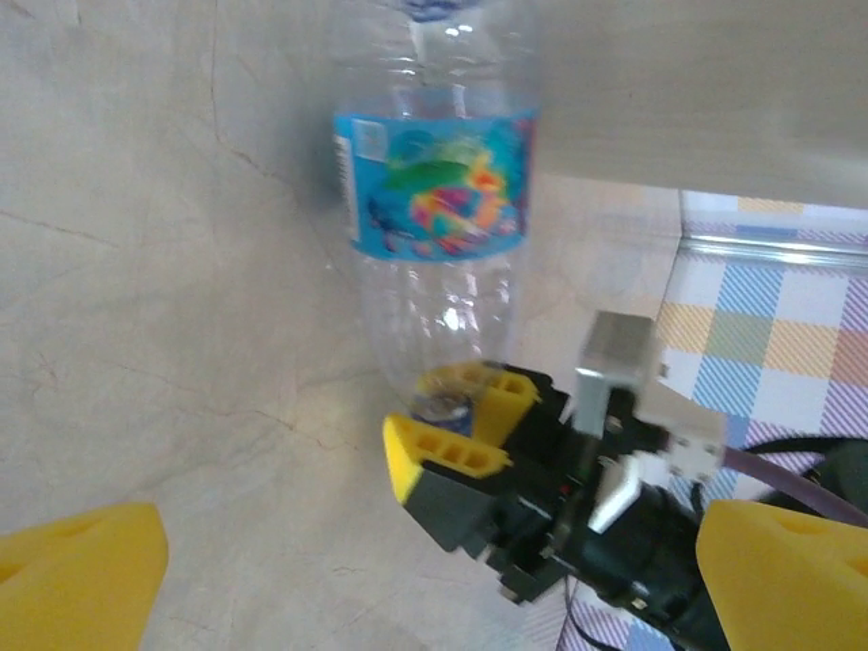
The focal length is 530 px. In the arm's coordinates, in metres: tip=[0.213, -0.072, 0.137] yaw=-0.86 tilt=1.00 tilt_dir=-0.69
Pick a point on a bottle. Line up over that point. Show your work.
Bottle: at (436, 75)
Going straight down, the gripper lands at: (84, 381)
Error right in the picture ≈ 0.088 m
Error up in the picture ≈ 0.087 m
Picture right, in the arm's axes = (cos(yaw), sin(yaw)) = (cos(-0.86), sin(-0.86)) = (0.652, -0.758)
Picture up, in the arm's axes = (-sin(yaw), cos(yaw)) = (0.758, 0.652)
Move = error right × picture right + error up × picture up = 0.088 × (0.652, -0.758) + 0.087 × (0.758, 0.652) = (0.123, -0.010) m
Target = tip + move = (0.213, -0.072) + (0.123, -0.010) = (0.336, -0.082) m
Distance to move = √(0.123² + (-0.010)²) = 0.123 m
Lined up already (within 0.02 m)? 0.123 ≥ 0.02, so no
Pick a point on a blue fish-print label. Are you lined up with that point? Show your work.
Blue fish-print label: at (436, 189)
Going straight down, the gripper lands at: (84, 381)
Error right in the picture ≈ 0.079 m
Error up in the picture ≈ 0.052 m
Picture right, in the arm's axes = (cos(yaw), sin(yaw)) = (cos(-0.86), sin(-0.86)) = (0.652, -0.758)
Picture up, in the arm's axes = (-sin(yaw), cos(yaw)) = (0.758, 0.652)
Move = error right × picture right + error up × picture up = 0.079 × (0.652, -0.758) + 0.052 × (0.758, 0.652) = (0.091, -0.026) m
Target = tip + move = (0.213, -0.072) + (0.091, -0.026) = (0.304, -0.098) m
Distance to move = √(0.091² + (-0.026)²) = 0.095 m
Lined up (within 0.02 m)? 0.095 ≥ 0.02, so no
